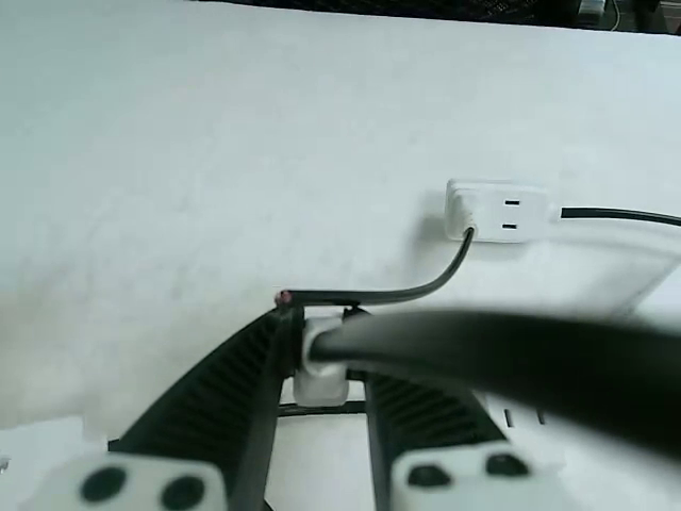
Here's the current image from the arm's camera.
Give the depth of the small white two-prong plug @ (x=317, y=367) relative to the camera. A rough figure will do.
About 12 centimeters.
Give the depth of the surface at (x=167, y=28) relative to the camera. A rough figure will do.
About 41 centimeters.
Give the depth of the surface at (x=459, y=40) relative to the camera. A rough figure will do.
About 37 centimeters.
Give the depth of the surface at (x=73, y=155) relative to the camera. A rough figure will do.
About 34 centimeters.
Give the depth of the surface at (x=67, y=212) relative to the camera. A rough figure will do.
About 31 centimeters.
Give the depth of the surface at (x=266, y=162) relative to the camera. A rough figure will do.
About 31 centimeters.
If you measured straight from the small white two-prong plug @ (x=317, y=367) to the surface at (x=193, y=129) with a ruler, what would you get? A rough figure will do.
That's roughly 27 centimeters.
